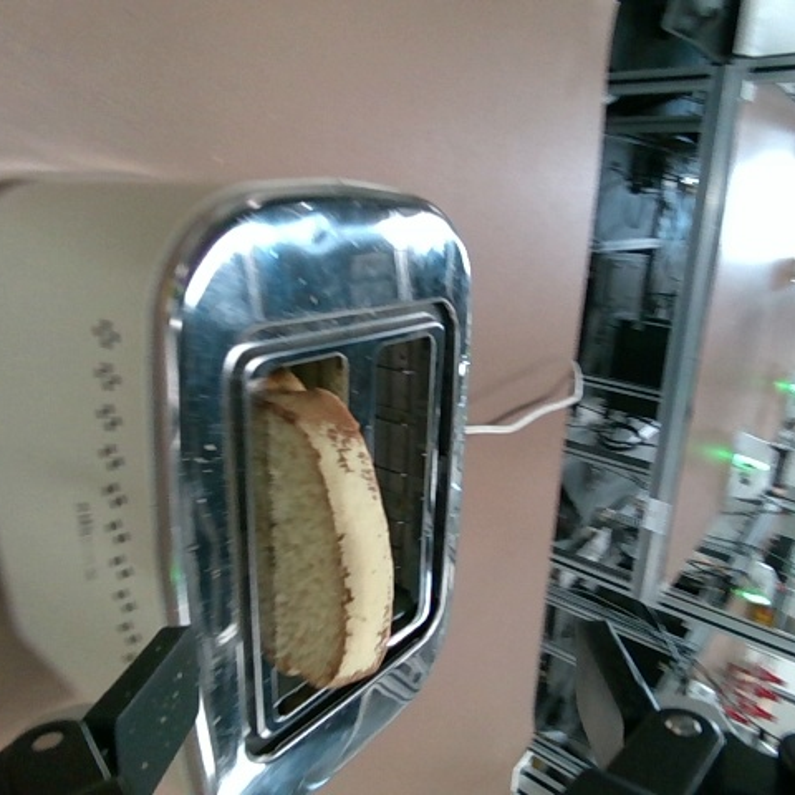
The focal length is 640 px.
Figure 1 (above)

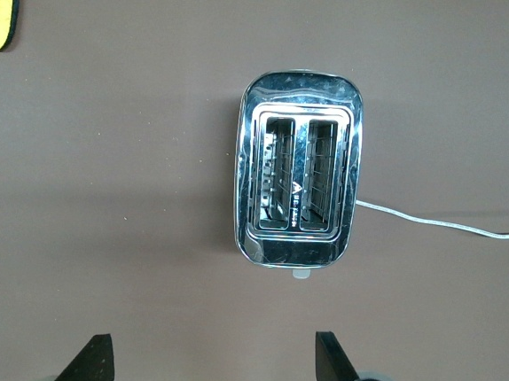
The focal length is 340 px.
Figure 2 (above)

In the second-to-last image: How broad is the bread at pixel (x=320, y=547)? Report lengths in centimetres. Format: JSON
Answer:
{"value_cm": 4.3}
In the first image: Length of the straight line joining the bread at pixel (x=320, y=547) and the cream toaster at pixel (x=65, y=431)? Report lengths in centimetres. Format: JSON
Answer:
{"value_cm": 9.7}
